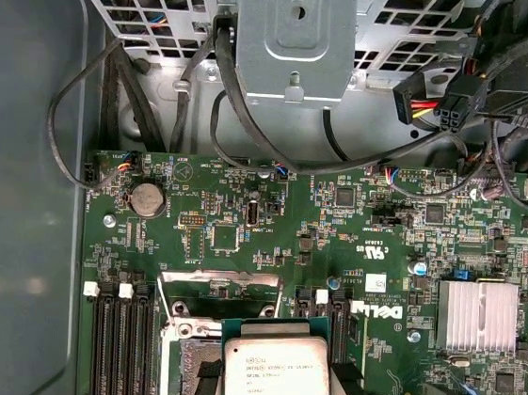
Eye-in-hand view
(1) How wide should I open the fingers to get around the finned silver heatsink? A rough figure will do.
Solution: I'd say 5 centimetres.
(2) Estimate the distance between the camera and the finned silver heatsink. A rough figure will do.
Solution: I'd estimate 22 centimetres.
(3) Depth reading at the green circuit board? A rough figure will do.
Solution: 23 centimetres or so.
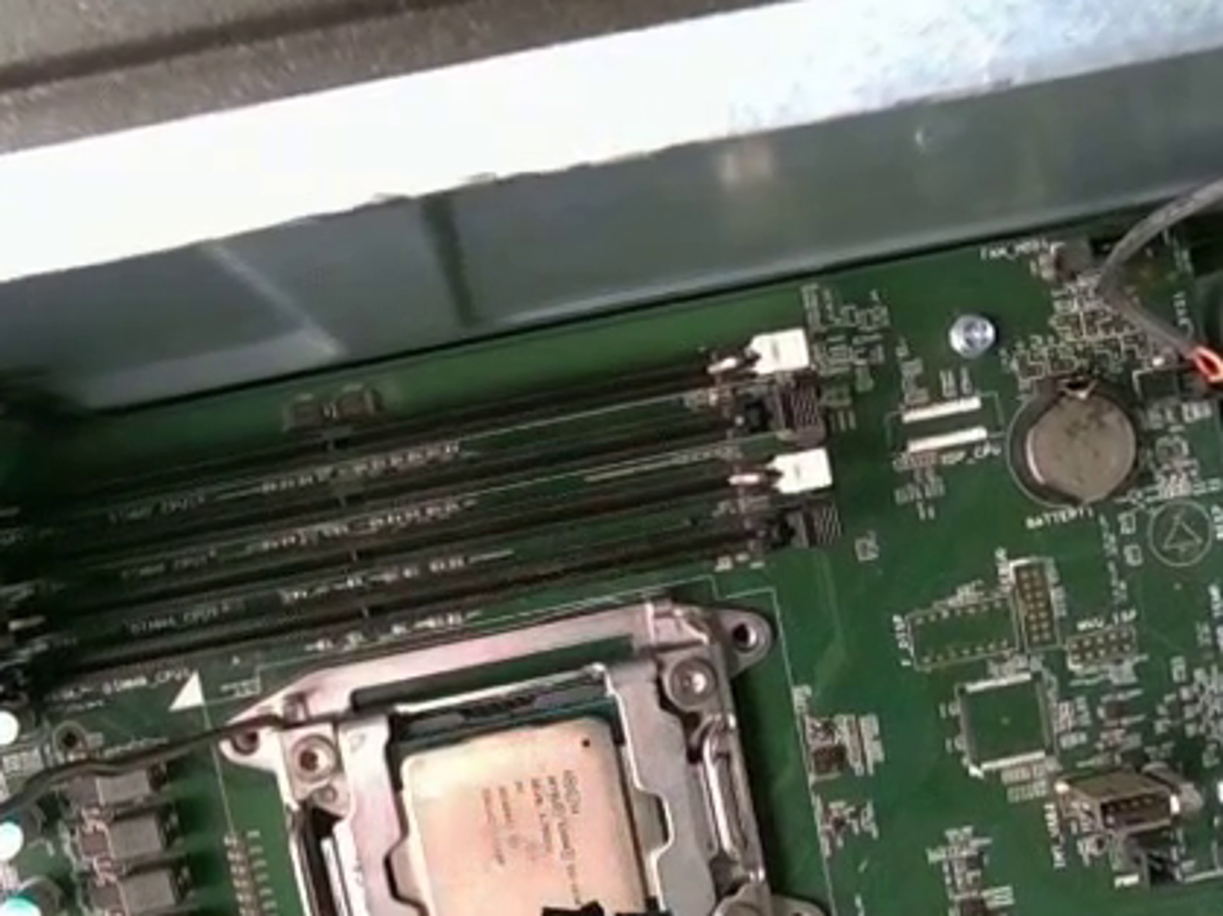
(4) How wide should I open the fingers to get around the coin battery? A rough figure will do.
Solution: I'd say 2 centimetres.
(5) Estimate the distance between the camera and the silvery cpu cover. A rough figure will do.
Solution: I'd estimate 21 centimetres.
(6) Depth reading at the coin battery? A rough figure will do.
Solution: 21 centimetres or so.
